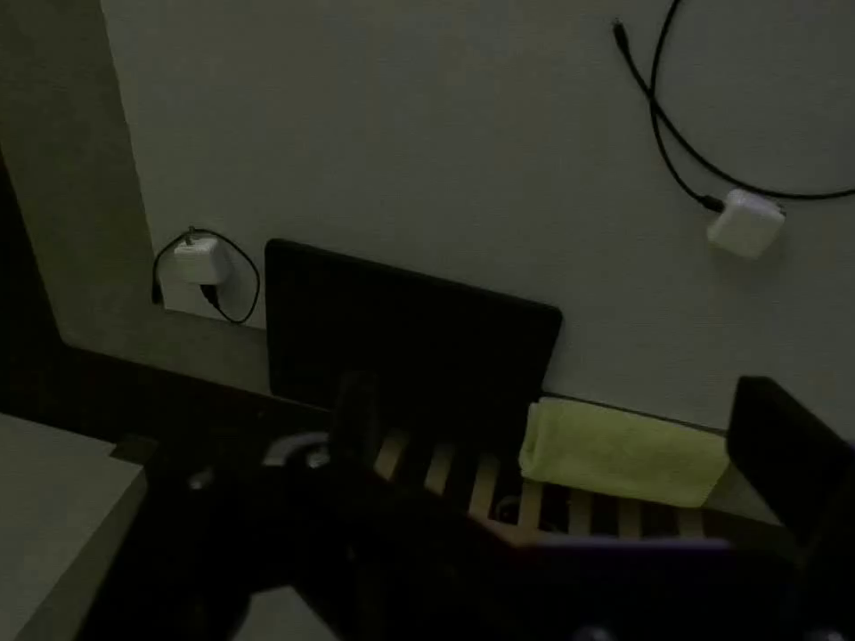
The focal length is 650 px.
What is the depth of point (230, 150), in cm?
62.9
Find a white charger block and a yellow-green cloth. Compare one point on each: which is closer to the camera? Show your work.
White charger block: at (744, 230), depth: about 52.3 cm
Yellow-green cloth: at (605, 450), depth: about 68.7 cm
Depths: 52.3 < 68.7
Closer: white charger block
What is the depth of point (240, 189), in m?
0.653
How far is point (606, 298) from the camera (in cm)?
63.0
